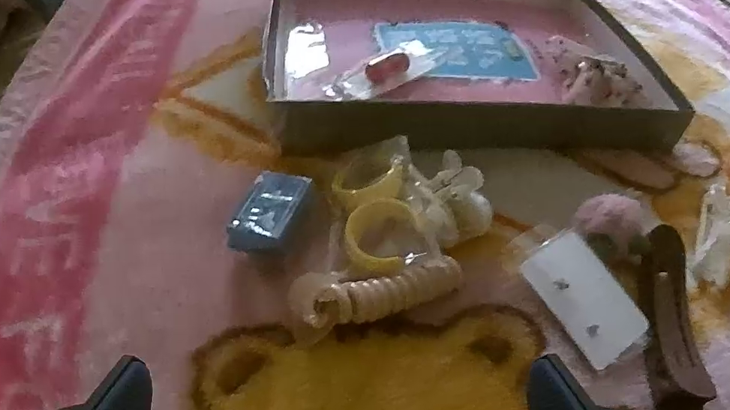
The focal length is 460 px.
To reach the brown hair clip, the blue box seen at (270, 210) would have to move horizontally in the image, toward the right.
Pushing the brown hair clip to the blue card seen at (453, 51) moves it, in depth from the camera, farther
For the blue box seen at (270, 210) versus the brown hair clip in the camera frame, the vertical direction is up.
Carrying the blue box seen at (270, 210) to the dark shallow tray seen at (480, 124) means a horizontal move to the right in the frame.
